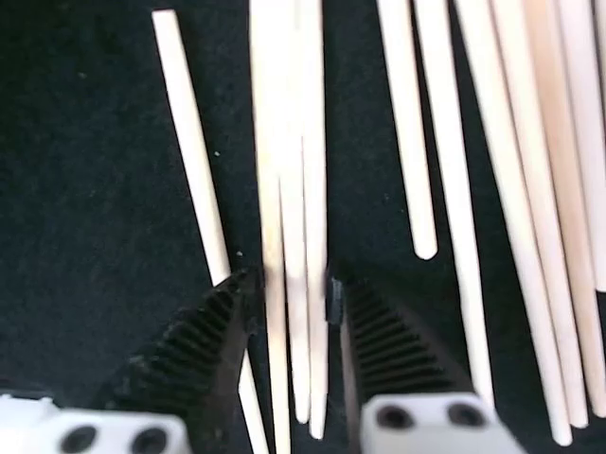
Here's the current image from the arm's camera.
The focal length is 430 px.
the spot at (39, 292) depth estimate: 13.6 centimetres.
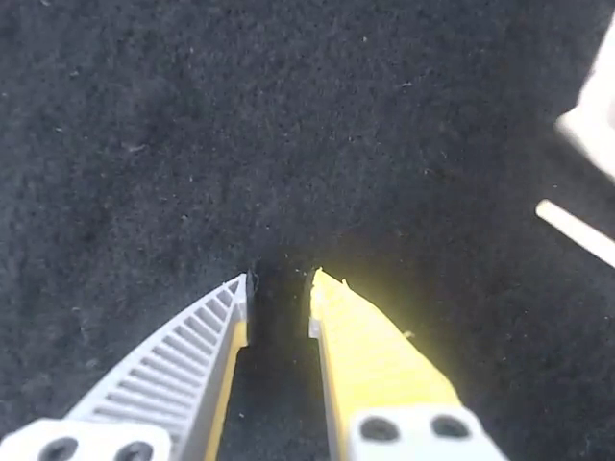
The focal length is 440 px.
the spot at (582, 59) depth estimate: 13.1 centimetres.
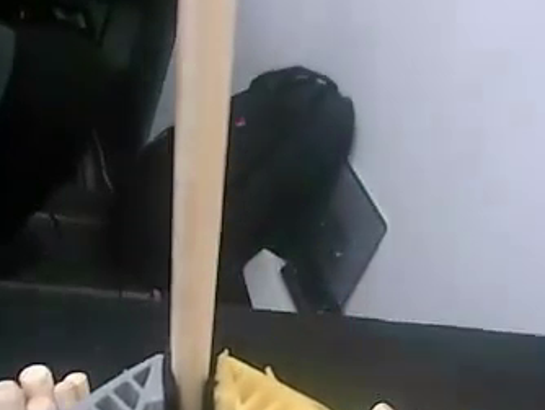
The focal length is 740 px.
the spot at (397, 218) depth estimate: 97.3 centimetres.
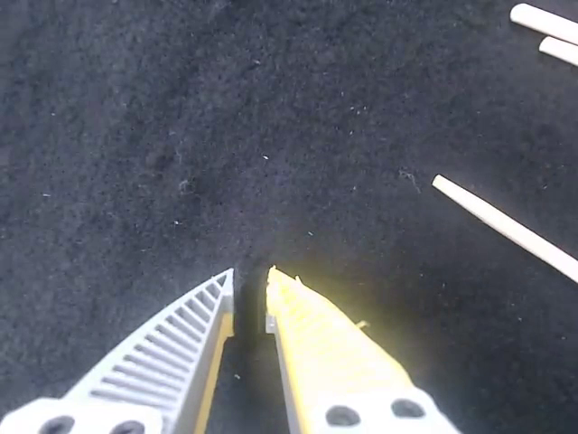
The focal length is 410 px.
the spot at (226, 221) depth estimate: 13.3 centimetres.
